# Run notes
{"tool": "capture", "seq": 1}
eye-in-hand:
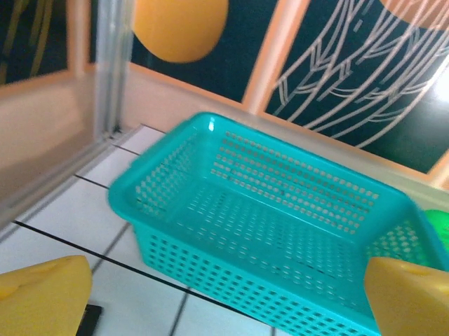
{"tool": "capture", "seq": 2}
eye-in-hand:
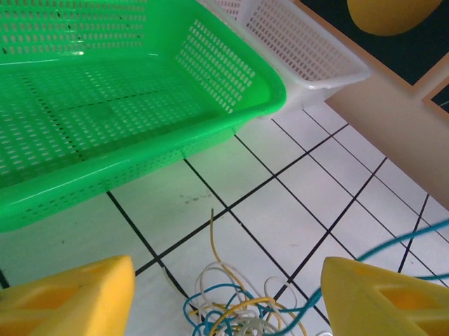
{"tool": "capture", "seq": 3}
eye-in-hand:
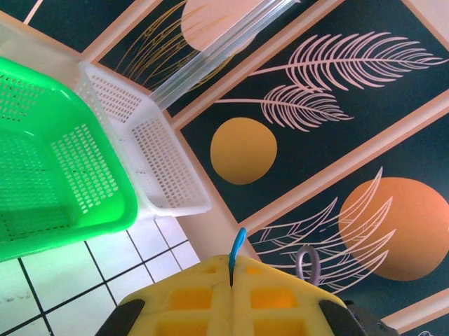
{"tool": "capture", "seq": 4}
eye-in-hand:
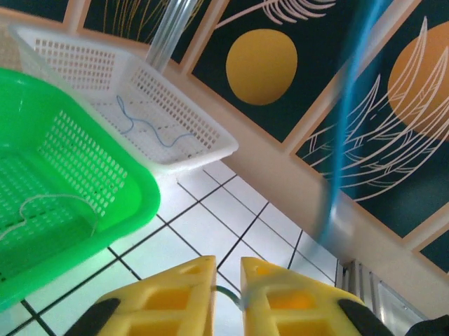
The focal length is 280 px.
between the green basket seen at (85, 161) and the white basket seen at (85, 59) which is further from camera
The white basket
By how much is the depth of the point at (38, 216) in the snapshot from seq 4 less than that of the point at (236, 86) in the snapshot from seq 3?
42.7 cm
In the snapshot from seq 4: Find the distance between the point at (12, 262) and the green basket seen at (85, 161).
13.4 cm
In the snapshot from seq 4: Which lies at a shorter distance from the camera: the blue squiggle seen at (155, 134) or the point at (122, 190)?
The point at (122, 190)
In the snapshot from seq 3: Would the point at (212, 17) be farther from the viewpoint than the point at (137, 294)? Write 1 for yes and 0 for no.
1
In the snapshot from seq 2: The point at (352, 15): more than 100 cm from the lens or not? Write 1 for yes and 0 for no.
0
